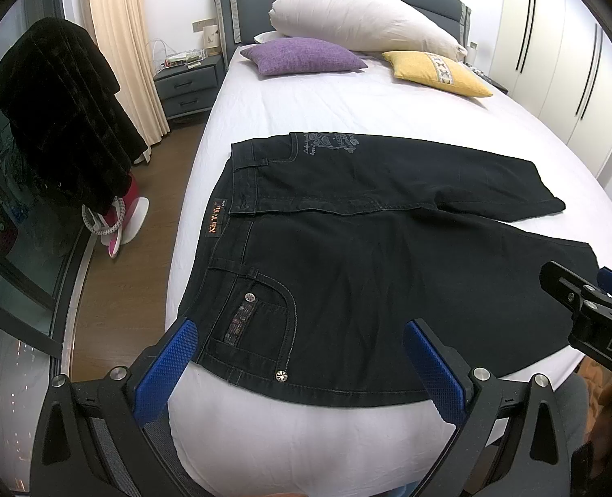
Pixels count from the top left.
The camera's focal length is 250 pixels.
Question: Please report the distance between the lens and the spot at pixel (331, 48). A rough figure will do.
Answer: The depth is 33 in.

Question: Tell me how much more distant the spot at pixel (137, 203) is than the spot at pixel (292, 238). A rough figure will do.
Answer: About 33 in.

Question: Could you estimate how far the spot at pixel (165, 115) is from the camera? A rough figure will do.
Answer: Close to 63 in.

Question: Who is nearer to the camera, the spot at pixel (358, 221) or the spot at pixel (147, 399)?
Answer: It's the spot at pixel (147, 399).

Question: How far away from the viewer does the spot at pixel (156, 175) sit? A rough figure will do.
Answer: About 57 in from the camera.

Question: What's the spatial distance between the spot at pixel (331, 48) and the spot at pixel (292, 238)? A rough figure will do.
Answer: About 39 in apart.

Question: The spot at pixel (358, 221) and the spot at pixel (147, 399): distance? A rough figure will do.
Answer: It comes to 15 in.

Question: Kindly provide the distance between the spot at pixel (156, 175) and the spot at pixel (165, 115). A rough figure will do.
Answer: About 24 in.

